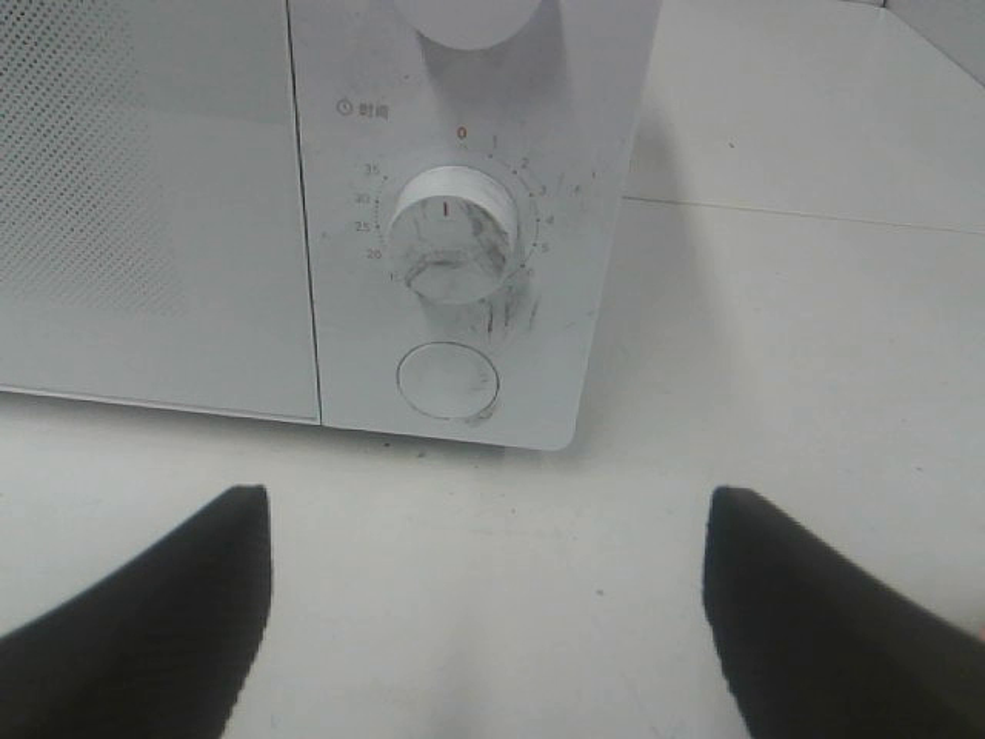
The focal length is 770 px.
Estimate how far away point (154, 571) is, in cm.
8.8
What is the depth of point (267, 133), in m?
0.218
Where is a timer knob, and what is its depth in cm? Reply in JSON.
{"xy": [451, 230], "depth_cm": 21.2}
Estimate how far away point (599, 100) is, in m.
0.204
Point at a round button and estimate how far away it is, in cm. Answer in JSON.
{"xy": [448, 381], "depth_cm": 26.8}
